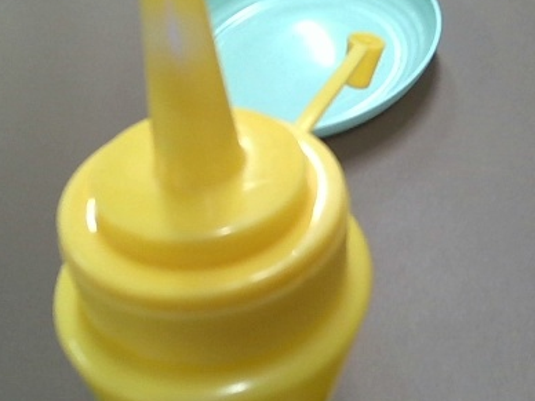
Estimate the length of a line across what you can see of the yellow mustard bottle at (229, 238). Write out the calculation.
Physical size: about 5.9 cm
Edge pixels: (63, 193), (370, 276)
Apparent size = sqrt((370 - 63)^2 + (276 - 193)^2) = 318 px
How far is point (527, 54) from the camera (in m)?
0.36
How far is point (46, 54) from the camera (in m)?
0.46
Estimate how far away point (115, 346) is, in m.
0.09
